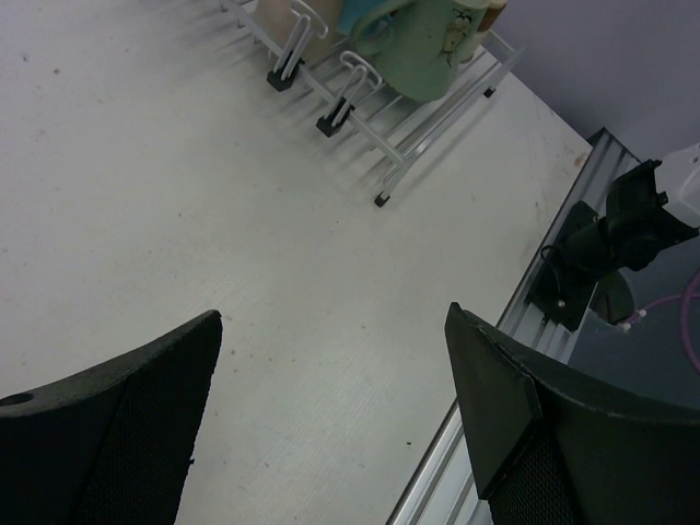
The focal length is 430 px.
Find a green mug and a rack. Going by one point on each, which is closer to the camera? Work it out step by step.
Green mug: at (417, 51), depth ~ 45.2 cm
Rack: at (399, 126), depth ~ 53.7 cm
Comparison: 45.2 < 53.7
Answer: green mug
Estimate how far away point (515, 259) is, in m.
0.53
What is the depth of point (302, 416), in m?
0.36
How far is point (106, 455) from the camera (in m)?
0.08
